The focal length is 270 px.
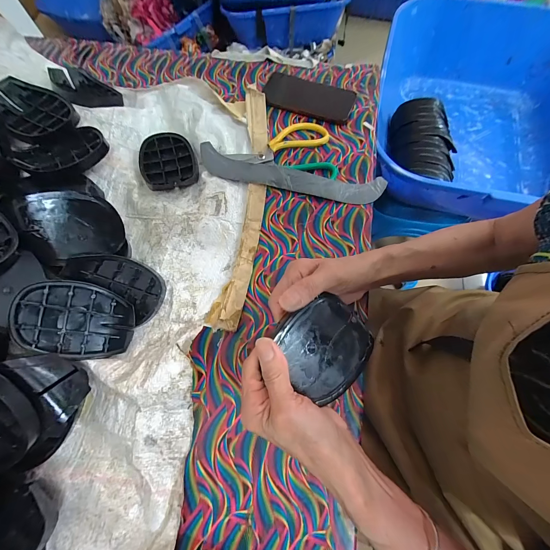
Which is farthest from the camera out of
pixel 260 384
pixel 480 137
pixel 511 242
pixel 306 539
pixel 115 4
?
pixel 115 4

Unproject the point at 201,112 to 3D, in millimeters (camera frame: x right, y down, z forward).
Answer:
(-123, -271, 447)

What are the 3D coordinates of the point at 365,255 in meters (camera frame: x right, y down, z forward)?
(0.101, -0.021, 0.298)

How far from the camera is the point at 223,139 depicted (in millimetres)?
450

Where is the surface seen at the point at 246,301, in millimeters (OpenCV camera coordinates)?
(-38, 36, 361)

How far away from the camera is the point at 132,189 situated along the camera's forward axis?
41.9 centimetres

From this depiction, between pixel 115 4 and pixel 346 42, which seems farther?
pixel 346 42

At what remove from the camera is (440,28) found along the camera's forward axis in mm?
774

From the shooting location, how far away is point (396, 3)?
6.204ft

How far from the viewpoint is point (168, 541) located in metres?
0.269

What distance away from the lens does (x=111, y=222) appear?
14.13 inches

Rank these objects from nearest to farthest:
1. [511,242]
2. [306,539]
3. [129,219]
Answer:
[306,539] → [511,242] → [129,219]

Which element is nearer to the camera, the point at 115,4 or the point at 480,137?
the point at 480,137

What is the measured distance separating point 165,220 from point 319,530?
0.415 m

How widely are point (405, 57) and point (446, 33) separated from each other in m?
0.133

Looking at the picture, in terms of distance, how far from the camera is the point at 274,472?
0.290 meters

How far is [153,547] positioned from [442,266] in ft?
1.454

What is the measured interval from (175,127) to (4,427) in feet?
1.490

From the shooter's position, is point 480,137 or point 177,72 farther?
point 480,137

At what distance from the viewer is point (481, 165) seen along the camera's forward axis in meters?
0.716

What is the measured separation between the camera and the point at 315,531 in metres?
0.273

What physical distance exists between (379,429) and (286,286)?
0.900ft

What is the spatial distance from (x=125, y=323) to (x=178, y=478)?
0.187 m
